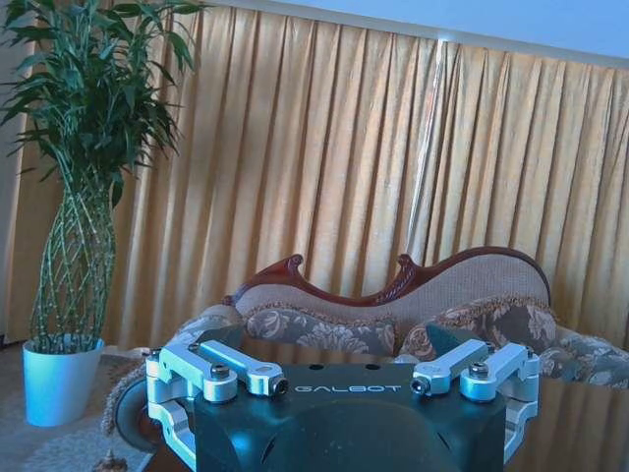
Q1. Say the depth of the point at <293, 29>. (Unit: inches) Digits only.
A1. 96.7

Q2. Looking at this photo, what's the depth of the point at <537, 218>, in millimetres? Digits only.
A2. 2580

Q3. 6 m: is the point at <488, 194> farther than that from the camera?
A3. nope

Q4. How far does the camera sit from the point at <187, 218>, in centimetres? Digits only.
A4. 249.6

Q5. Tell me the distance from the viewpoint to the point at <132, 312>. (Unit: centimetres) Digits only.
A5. 248.0

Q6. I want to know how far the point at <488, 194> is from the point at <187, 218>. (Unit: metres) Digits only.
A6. 1.999

